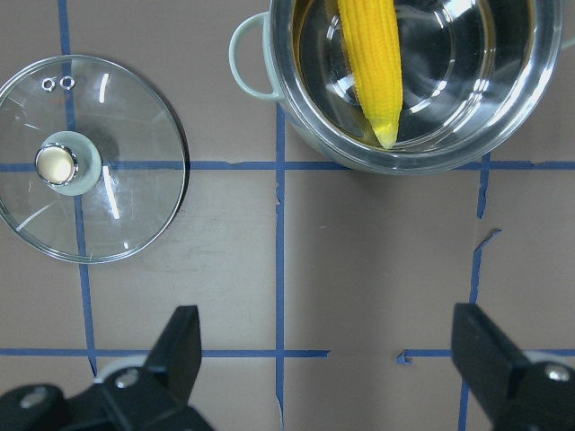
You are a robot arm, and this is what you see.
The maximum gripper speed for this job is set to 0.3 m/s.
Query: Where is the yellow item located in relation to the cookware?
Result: Inside the metal pot
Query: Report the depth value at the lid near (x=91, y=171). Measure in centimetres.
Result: 45.5 centimetres
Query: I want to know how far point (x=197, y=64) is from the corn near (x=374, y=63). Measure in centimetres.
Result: 20.8 centimetres
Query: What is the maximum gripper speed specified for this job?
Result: 0.3 m/s
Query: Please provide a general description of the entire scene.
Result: The view looks down on a pale surface marked with a grid of blue tape. A metal pot with light-coloured handles holds a yellow ear of corn, and a round transparent lid with a knob lies on the left. Dark gripper fingers are visible at the two lower corners.
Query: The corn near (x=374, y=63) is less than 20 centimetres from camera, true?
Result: no
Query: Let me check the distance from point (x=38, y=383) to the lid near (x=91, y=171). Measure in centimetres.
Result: 30.1 centimetres
